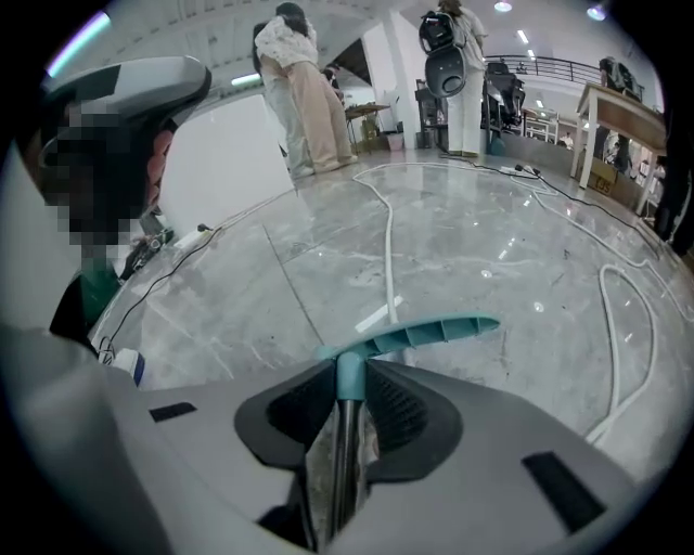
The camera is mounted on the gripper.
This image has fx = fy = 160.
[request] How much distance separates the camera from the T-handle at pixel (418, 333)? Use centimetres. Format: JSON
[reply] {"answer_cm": 9.6}
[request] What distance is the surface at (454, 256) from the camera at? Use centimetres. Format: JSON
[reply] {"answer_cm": 19.8}
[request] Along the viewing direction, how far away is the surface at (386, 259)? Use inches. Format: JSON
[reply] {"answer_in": 8.6}
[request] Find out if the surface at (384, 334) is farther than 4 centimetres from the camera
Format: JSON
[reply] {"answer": true}
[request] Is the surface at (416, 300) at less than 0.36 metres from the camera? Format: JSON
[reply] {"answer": true}
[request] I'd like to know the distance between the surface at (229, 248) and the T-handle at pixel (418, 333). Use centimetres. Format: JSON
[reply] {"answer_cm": 51.2}
